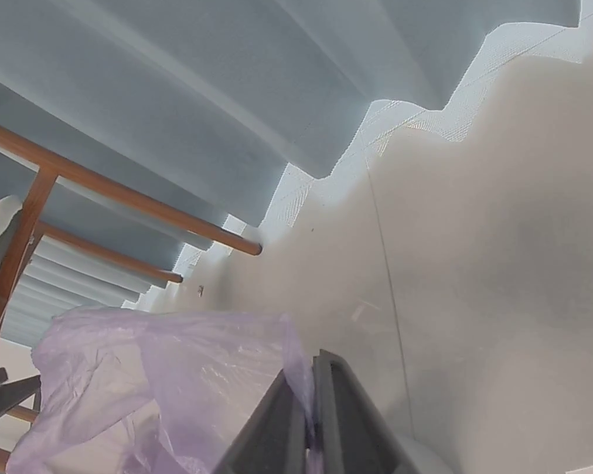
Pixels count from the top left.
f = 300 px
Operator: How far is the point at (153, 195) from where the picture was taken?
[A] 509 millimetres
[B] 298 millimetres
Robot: [A]
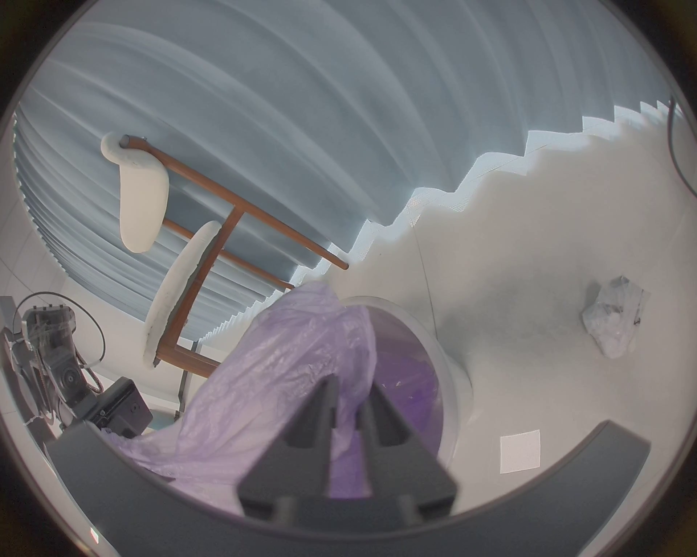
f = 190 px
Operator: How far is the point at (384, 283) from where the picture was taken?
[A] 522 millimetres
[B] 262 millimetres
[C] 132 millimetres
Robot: [A]
